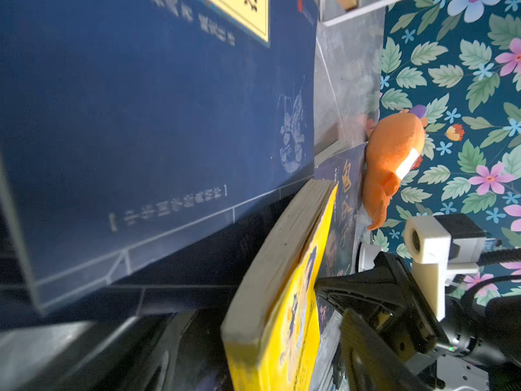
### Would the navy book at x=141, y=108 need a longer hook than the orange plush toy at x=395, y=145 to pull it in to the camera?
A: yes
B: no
B

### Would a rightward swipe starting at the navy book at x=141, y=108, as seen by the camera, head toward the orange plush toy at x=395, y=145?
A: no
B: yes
B

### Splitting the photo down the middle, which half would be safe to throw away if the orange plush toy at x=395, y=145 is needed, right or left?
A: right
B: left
B

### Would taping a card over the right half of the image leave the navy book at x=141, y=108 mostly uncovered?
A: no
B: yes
B

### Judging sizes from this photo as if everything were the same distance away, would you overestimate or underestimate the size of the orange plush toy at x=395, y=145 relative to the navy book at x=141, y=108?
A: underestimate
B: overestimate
A

